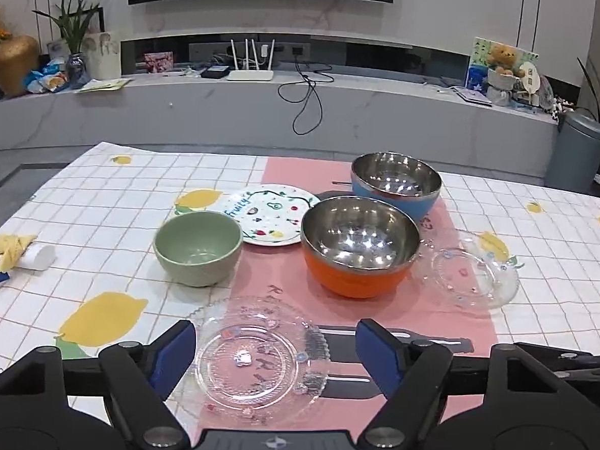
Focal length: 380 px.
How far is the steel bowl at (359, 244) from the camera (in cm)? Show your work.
Actual size ≈ 12.1 cm
Edges: (302, 218), (407, 271)
Size in the image = √((407 − 302)² + (271 − 218)²) = 118 px
Distance = focal length × actual size / size in the image = 380 × 12.1 / 118 = 39.0 cm
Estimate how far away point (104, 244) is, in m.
0.460
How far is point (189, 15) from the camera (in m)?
1.531
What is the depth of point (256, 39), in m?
1.558
